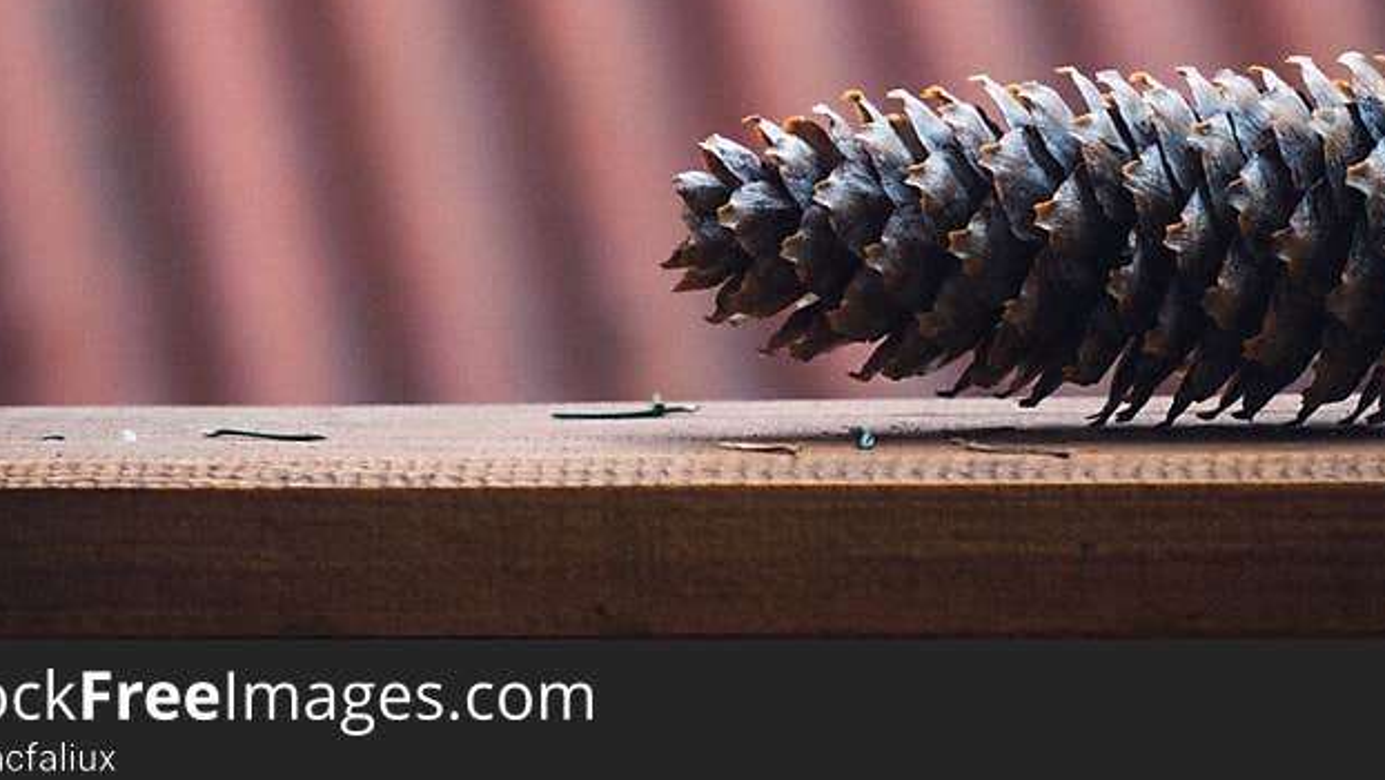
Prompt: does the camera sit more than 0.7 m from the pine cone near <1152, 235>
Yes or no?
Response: no

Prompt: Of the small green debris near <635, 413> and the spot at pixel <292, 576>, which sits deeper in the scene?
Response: the small green debris near <635, 413>

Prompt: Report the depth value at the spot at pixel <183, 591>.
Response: around 0.320 m

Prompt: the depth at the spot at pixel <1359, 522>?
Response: around 0.318 m

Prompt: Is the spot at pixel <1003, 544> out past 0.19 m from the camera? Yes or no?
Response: yes

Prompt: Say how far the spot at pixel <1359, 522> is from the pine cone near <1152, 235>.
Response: around 0.044 m

